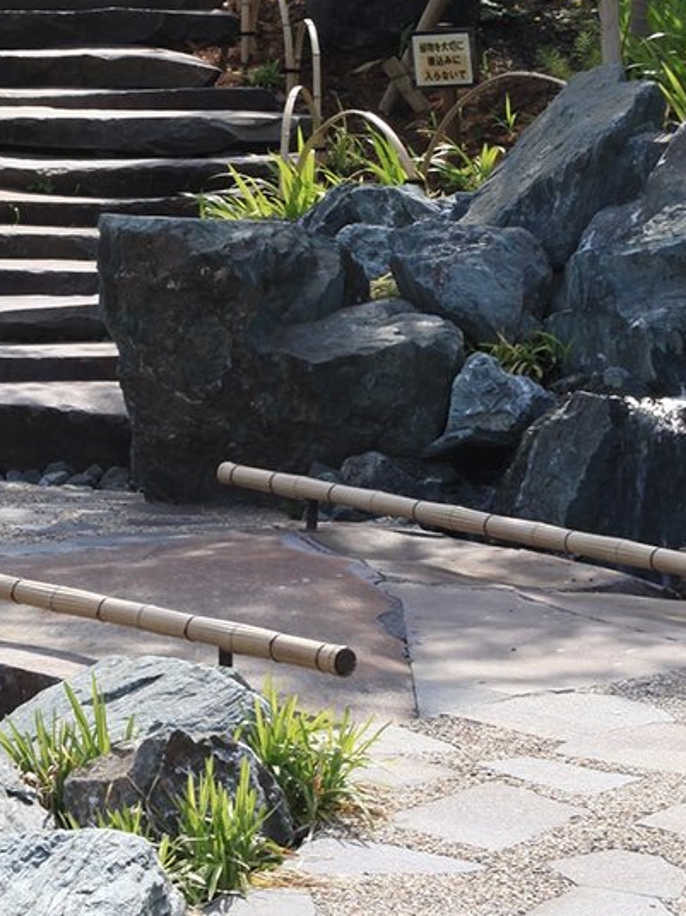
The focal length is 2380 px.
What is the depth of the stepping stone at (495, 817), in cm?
451.6
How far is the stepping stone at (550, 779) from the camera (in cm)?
477.3
